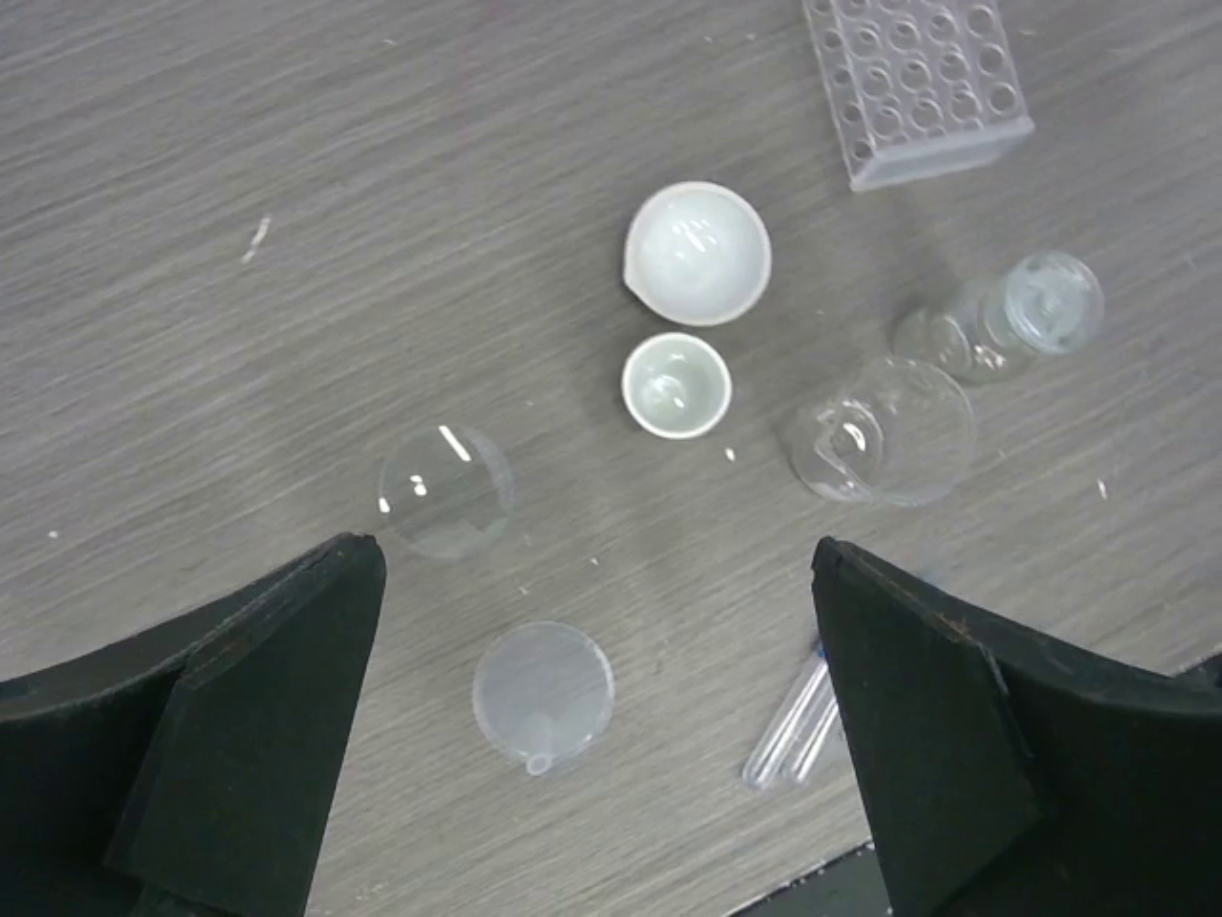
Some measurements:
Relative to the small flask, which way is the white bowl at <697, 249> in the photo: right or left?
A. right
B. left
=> B
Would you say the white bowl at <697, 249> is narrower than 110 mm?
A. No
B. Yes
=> B
